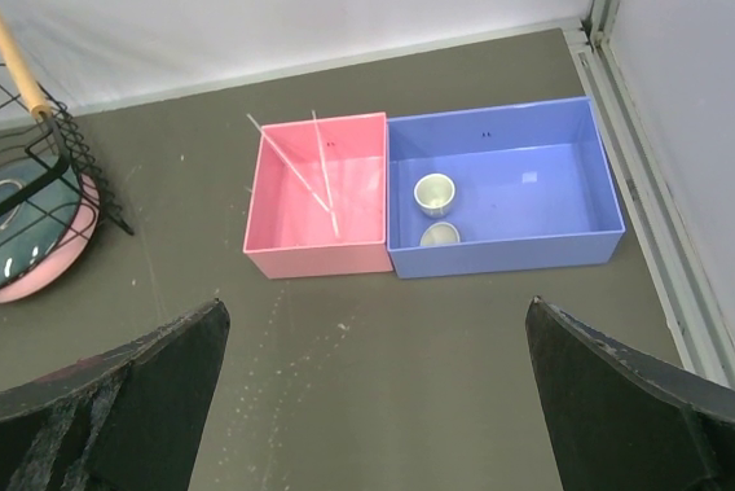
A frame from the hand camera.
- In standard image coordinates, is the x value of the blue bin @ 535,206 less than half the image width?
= no
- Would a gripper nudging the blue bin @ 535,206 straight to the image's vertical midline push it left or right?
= left
